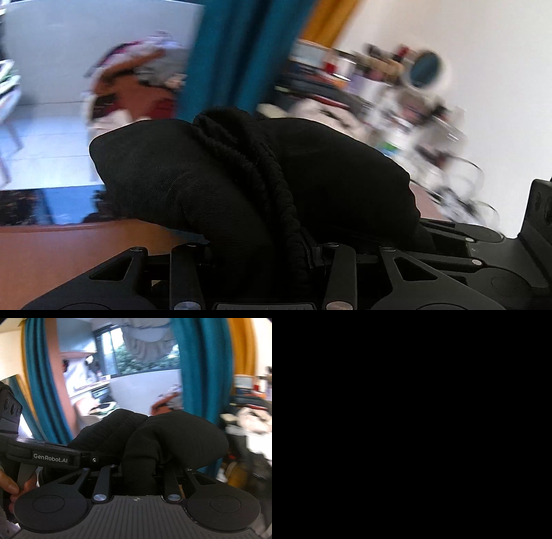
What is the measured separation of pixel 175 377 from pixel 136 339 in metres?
0.977

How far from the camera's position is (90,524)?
0.038 metres

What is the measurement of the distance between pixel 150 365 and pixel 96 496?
2.502 m

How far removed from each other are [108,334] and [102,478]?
294.4 cm

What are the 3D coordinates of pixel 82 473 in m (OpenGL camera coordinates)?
(-0.038, -0.029, -0.078)

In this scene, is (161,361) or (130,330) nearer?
(130,330)

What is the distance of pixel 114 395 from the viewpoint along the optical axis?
8.615 ft

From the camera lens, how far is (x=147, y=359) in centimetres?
180.4

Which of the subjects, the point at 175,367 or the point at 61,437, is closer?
the point at 61,437

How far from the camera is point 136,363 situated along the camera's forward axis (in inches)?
88.56

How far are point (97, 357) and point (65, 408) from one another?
1.651 meters

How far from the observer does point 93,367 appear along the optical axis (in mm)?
2491

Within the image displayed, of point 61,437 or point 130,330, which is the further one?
point 130,330

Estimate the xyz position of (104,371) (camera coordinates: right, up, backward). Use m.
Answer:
(-0.734, 1.322, -2.501)

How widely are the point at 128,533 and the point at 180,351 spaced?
33.46 inches

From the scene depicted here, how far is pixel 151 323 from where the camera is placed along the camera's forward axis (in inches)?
56.67

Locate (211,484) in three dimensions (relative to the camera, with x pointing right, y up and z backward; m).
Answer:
(0.044, -0.032, -0.062)

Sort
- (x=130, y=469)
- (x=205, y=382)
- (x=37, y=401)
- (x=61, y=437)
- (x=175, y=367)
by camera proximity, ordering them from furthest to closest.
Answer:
1. (x=175, y=367)
2. (x=61, y=437)
3. (x=37, y=401)
4. (x=205, y=382)
5. (x=130, y=469)

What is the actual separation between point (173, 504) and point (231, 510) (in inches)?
1.22

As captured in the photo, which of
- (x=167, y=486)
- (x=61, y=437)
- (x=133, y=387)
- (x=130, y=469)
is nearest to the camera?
(x=167, y=486)

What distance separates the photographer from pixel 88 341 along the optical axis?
201.6 cm

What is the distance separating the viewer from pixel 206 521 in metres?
0.037

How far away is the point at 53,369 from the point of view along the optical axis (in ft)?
3.701
